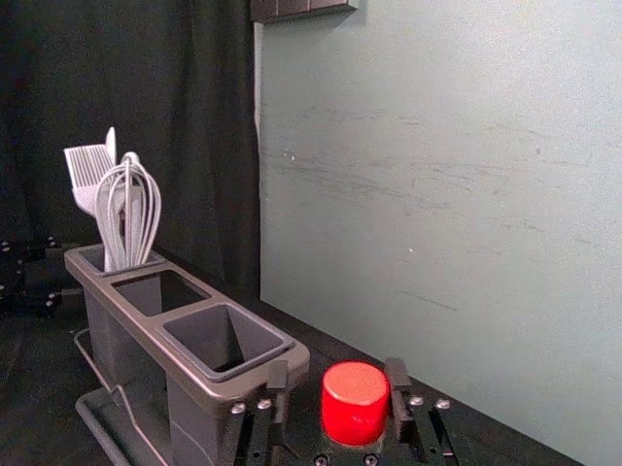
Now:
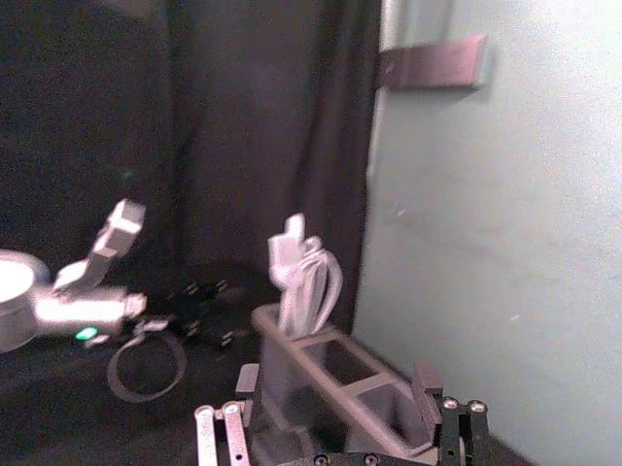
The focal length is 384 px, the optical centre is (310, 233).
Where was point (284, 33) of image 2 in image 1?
out of view
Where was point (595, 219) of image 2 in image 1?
[474, 136]
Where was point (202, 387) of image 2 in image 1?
[37, 367]
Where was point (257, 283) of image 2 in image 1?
hidden
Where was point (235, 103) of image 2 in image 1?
[79, 36]
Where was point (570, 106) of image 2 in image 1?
[443, 19]
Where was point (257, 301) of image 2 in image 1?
hidden
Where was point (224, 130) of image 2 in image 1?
[69, 71]
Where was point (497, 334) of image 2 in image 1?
[396, 270]
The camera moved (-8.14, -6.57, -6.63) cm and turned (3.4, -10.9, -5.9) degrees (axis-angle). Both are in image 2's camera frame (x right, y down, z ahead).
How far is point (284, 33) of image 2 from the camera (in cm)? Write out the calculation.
Match in image 1: out of view, so can't triangulate
Depth ~ 85.4 cm
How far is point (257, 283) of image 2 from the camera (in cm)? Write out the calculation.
Match in image 1: hidden, so can't triangulate
Depth ~ 88.8 cm
